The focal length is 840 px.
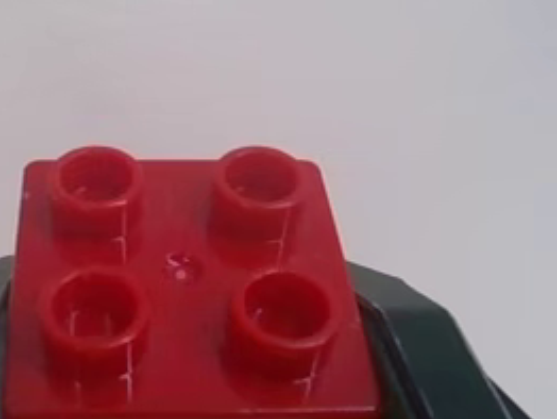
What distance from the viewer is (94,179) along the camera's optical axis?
84 millimetres

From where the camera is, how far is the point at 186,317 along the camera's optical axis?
76mm

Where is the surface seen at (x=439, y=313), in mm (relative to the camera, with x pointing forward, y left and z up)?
(80, -14, -9)

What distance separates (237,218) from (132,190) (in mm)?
10

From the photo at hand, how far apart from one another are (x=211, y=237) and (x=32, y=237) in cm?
1.8

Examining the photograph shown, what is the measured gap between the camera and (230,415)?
0.228 ft

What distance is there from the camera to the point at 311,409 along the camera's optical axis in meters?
0.071

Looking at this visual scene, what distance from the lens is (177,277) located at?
7.9 cm

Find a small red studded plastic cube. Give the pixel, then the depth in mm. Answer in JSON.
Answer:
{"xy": [190, 345], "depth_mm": 73}

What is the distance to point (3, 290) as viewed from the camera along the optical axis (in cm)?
7.7

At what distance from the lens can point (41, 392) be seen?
6.8 cm

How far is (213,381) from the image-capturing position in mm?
71

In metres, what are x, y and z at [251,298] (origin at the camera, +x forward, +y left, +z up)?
(0.075, 0.002, -0.008)
